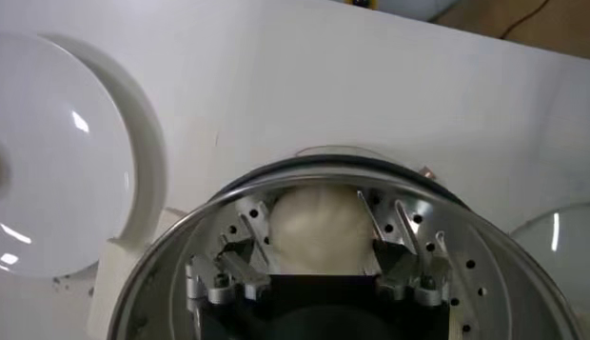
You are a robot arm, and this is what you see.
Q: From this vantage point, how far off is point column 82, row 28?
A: 38.8 cm
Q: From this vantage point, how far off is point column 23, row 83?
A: 40.5 cm
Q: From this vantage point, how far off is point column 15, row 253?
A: 45.0 cm
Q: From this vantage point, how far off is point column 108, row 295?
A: 45.4 cm
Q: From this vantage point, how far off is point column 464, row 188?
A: 37.1 cm
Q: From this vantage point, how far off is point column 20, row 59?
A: 39.6 cm
